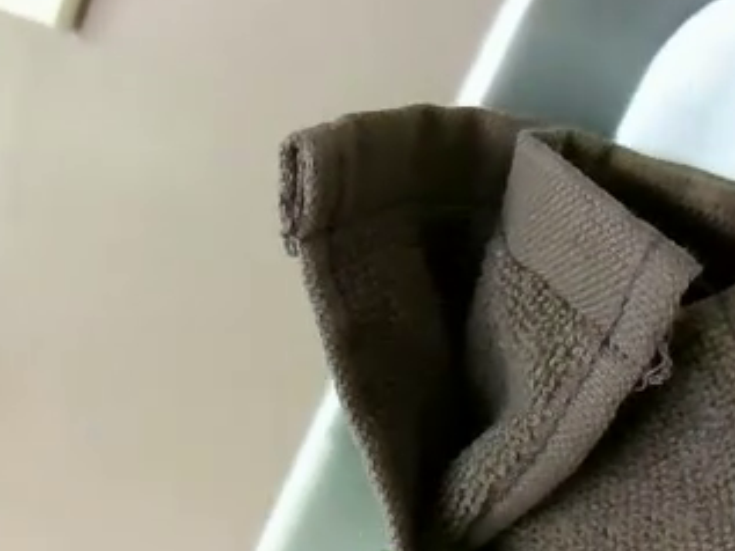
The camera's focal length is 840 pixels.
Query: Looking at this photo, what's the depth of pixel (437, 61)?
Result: Approximately 19.1 cm.
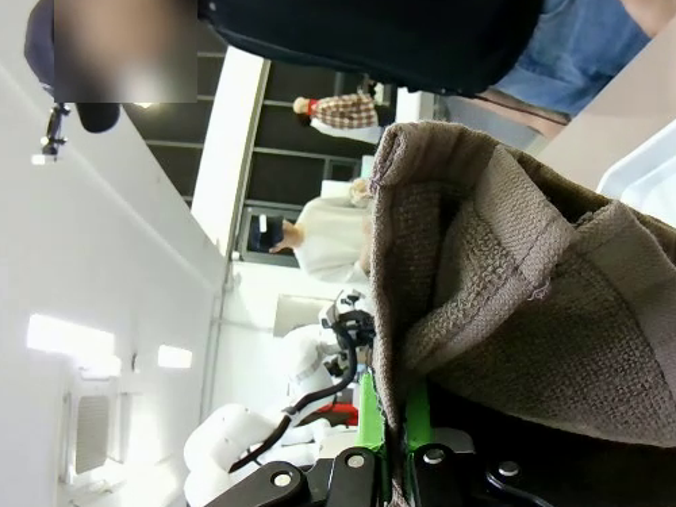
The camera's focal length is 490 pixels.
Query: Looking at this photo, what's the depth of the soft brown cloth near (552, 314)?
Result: Approximately 11.5 cm.
